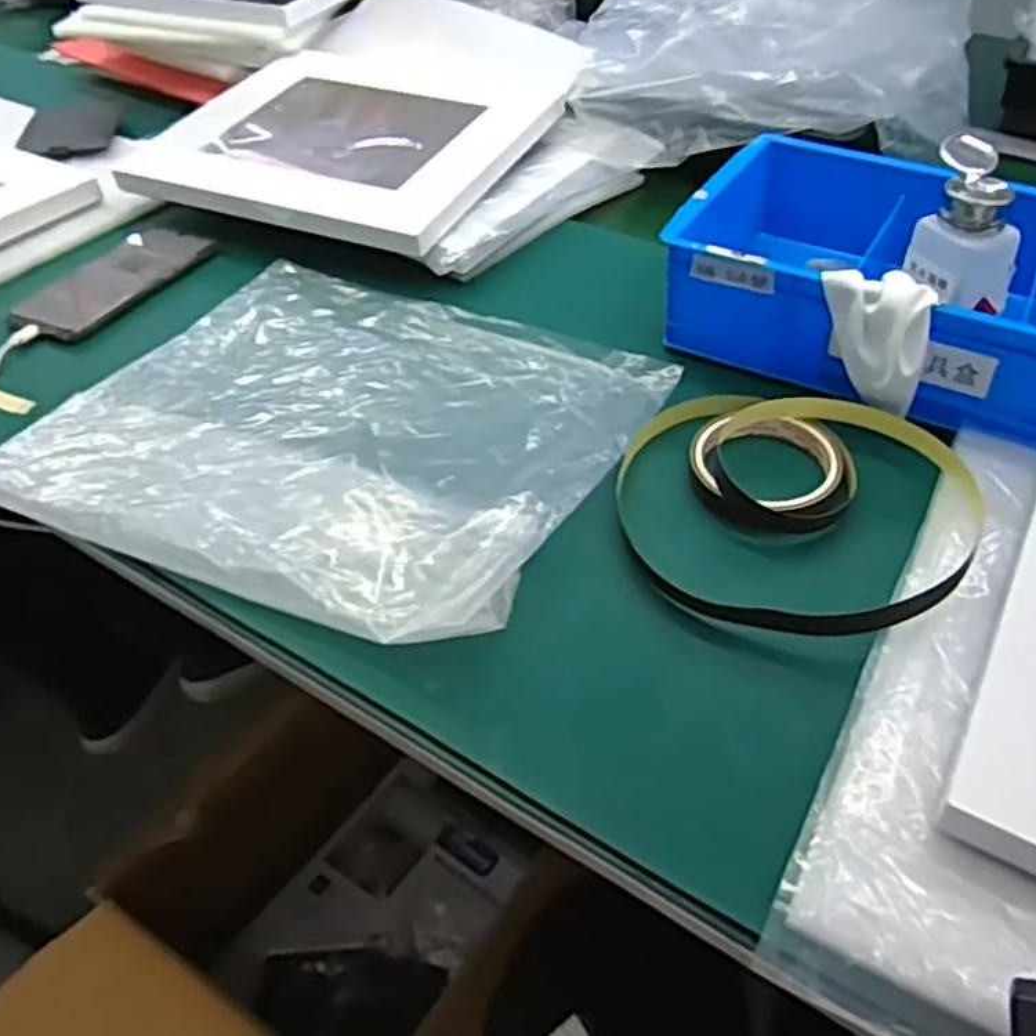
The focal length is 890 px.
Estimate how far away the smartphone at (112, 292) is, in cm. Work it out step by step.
Opposite edges: (38, 333), (199, 236)
Real size parallel to the image plane: about 14.5 cm
Size in the image = sqrt((199 - 38)^2 + (333 - 236)^2) = 188 px
Distance from the camera = focal length * real size / size in the image = 890 * 14.5 / 188 = 68.6 cm
